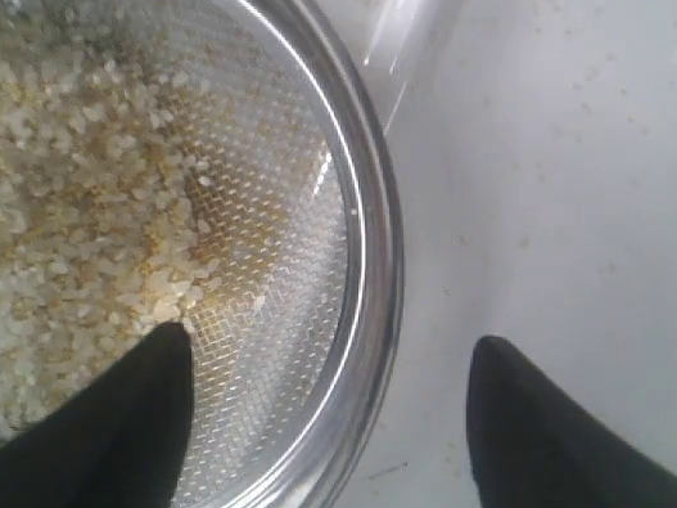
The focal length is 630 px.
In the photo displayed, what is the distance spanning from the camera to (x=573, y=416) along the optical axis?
0.325 ft

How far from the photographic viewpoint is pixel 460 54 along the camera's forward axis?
0.215m

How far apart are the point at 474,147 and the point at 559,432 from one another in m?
0.138

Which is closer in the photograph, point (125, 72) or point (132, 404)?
point (132, 404)

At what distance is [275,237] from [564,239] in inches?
3.90

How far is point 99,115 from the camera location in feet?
0.645

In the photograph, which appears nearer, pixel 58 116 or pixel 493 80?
pixel 58 116

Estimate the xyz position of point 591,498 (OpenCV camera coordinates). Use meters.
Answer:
(0.033, 0.032, 0.085)

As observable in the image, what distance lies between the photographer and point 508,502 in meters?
0.116

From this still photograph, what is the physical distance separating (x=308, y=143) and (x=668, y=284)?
132 mm

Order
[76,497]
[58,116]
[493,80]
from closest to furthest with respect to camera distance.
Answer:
[76,497]
[58,116]
[493,80]

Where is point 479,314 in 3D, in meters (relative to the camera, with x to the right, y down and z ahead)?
(0.049, 0.021, 0.220)

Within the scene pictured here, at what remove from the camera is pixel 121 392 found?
0.325 feet

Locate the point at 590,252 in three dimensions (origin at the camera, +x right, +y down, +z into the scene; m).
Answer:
(0.087, -0.001, 0.219)

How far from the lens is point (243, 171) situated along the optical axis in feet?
0.675

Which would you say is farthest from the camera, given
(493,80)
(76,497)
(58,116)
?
(493,80)

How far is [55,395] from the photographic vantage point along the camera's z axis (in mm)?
202

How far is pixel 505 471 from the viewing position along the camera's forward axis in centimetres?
11.4

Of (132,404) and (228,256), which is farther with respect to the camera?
(228,256)

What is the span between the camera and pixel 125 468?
9.6 cm

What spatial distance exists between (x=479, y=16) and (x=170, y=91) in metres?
0.107

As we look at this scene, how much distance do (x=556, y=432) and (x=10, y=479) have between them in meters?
0.074

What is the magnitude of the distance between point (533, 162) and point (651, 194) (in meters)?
0.042
